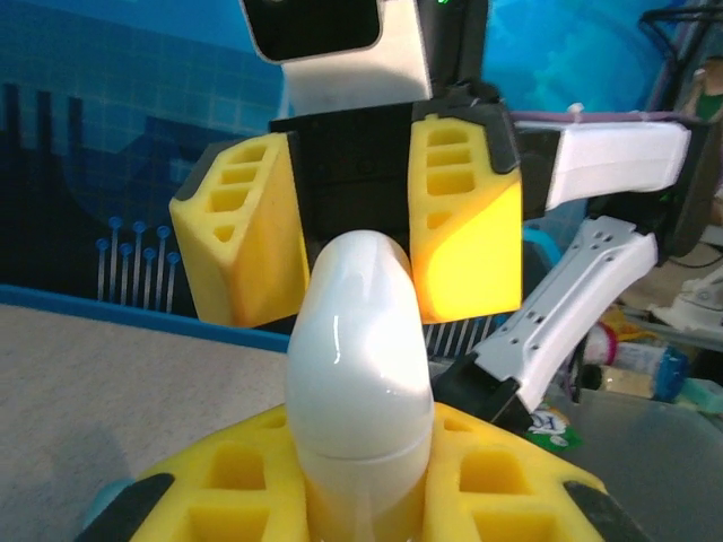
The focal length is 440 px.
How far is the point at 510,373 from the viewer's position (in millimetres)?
378

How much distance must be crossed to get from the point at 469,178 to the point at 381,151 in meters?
0.056

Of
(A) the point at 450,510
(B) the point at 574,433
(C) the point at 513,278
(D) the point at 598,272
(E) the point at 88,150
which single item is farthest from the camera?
(E) the point at 88,150

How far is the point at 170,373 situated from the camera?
1.812 ft

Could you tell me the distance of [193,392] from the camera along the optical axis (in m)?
0.526

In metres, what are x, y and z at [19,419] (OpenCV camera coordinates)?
(-0.339, 0.148, 0.432)

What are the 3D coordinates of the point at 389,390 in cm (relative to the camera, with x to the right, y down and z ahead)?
(0.4, 1.5, 5.7)

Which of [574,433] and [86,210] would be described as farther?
[86,210]

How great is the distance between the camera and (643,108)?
2.102 ft

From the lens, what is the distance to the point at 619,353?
760 millimetres

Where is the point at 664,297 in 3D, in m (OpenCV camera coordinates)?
(0.865, 0.078, 1.241)

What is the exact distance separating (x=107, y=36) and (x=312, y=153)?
612 mm

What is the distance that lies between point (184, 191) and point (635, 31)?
0.726 metres

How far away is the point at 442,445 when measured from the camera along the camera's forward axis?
69 millimetres

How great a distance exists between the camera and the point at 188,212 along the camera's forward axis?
107 millimetres

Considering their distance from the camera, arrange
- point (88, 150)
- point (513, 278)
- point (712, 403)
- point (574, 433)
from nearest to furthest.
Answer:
point (513, 278)
point (574, 433)
point (88, 150)
point (712, 403)

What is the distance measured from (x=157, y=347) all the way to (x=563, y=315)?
510mm

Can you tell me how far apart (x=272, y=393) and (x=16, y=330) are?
0.350 metres

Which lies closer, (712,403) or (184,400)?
(184,400)

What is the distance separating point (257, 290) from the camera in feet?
0.331

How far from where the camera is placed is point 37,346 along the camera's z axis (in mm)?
549

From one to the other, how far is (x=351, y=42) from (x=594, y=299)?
352 mm

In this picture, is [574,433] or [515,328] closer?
[515,328]
